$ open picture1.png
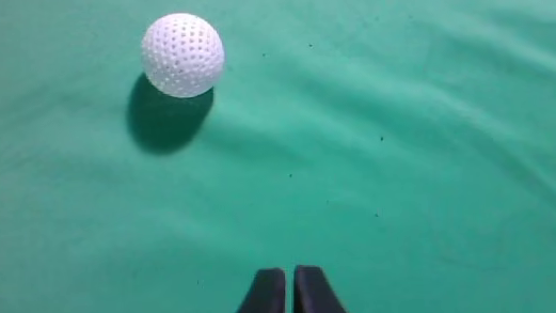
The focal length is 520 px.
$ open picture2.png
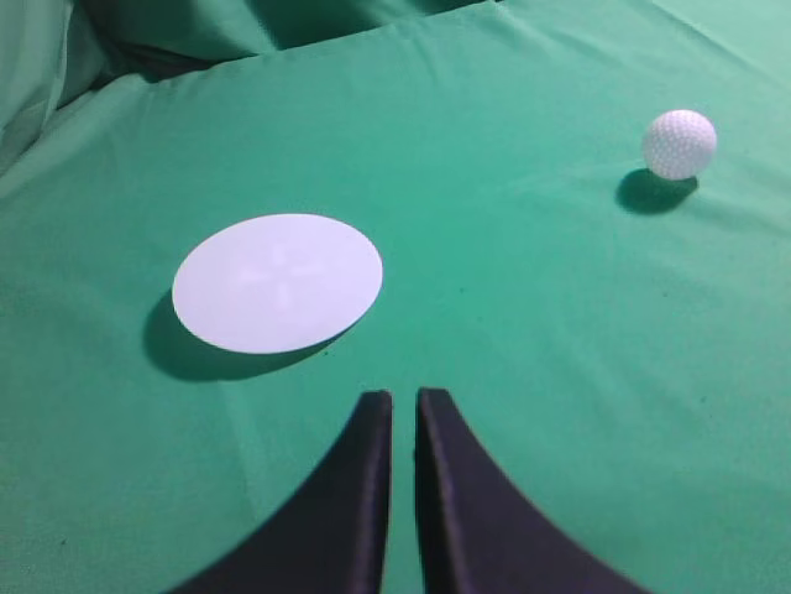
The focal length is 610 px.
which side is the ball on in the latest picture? Right
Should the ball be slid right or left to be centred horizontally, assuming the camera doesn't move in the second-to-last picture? Right
